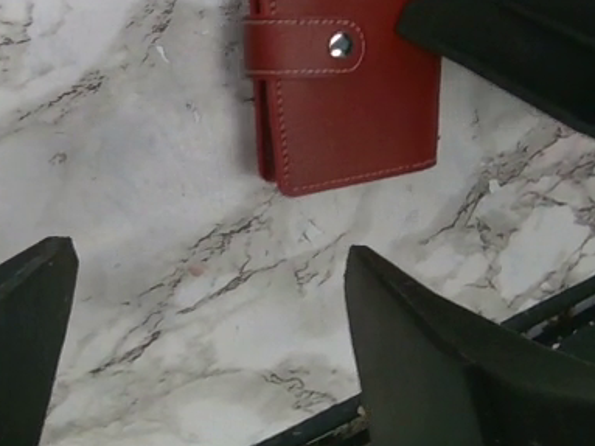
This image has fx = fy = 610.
The estimated depth of pixel 271,114 from the camera is 0.210 m.
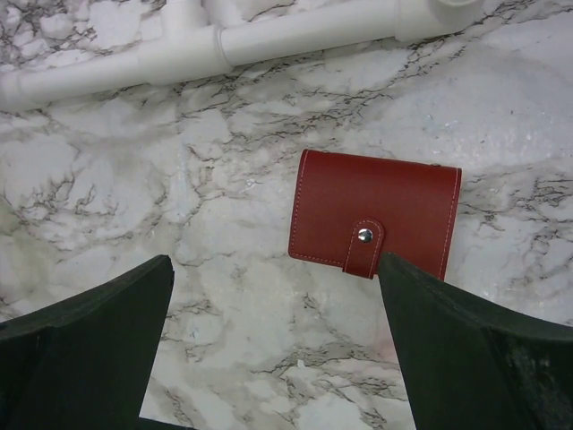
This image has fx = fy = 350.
The estimated depth of pixel 314,59 from the camera is 0.254 m.
